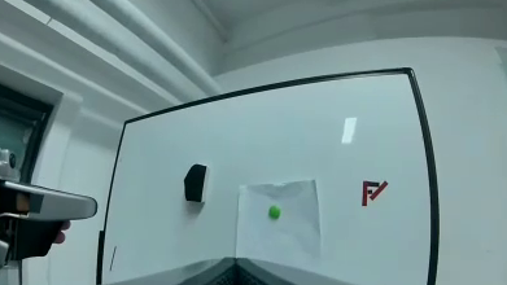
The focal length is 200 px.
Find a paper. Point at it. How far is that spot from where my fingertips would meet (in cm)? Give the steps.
Where the fingertips would meet: at (222, 249), depth ~ 10.7 cm
Paper: at (291, 239), depth ~ 45.3 cm
Forward = object depth - fingertip depth = 45.3 - 10.7 = 34.6 cm
Right of the fingertips ~ 14.7 cm
Down from the fingertips ~ 14.9 cm
Total distance = sqrt(forward**2 + right**2 + down**2) = sqrt(34.6**2 + 14.7**2 + 14.9**2) = 40.4 cm
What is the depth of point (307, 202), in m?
0.460
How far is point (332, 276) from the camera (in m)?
0.386
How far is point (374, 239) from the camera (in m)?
0.370
